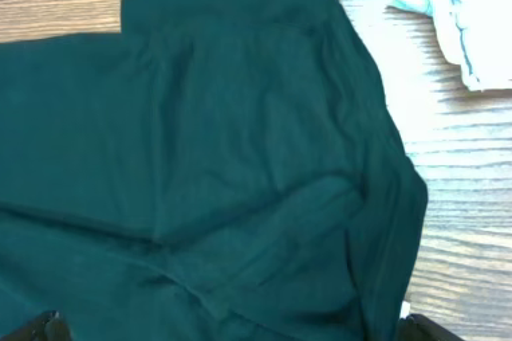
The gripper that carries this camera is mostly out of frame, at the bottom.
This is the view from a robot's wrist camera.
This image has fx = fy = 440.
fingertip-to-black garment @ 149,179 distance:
31.3 centimetres.
